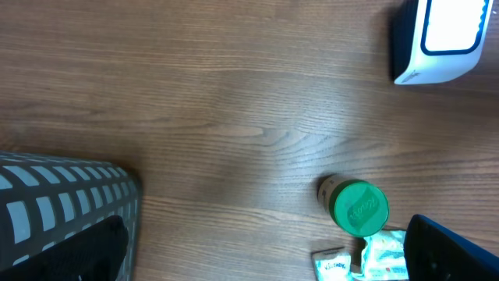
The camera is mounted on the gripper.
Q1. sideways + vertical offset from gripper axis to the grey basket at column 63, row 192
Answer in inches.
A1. Go 5.9 inches left and 2.1 inches down.

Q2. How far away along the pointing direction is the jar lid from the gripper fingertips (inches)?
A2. Approx. 6.4 inches.

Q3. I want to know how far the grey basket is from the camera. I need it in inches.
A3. About 7.9 inches.

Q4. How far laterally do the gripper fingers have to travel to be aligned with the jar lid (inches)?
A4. From here, 5.1 inches right.

